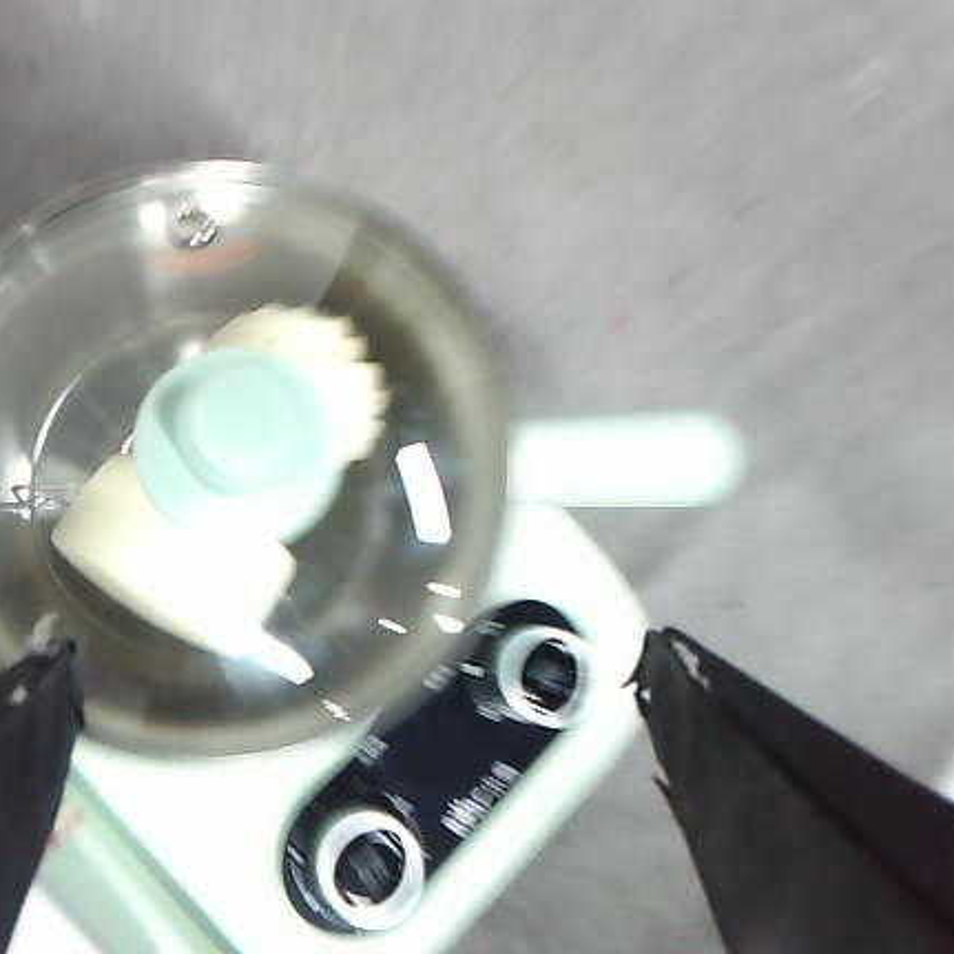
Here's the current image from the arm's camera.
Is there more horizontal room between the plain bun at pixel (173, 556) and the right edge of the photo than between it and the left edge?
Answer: yes
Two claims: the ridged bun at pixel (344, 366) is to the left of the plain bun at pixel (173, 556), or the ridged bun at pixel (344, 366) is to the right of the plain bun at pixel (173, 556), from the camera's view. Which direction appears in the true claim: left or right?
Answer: right
